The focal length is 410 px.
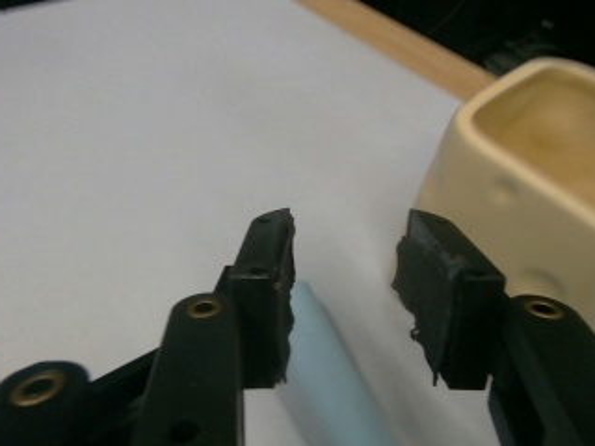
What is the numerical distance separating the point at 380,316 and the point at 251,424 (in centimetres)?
8.0

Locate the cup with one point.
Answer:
[586,196]

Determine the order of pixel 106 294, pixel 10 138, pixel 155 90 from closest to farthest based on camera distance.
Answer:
pixel 106 294, pixel 10 138, pixel 155 90

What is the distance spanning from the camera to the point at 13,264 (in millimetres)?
213

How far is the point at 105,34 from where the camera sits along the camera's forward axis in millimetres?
358

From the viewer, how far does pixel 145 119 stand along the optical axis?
29.1 cm

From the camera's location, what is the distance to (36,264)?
214mm

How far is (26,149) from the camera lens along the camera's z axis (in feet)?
0.869

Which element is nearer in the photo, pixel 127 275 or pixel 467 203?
pixel 467 203

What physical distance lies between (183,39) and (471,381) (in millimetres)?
369

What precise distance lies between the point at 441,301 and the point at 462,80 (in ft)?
1.162

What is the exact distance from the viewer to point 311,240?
23.4cm

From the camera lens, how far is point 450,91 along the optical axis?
0.344 metres

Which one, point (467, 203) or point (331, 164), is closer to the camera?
point (467, 203)

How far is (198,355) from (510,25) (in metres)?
1.975

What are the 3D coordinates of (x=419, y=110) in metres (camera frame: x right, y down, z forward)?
(0.097, -0.090, 0.320)

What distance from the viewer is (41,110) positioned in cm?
29.0

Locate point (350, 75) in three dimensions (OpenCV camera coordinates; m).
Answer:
(0.046, -0.127, 0.345)
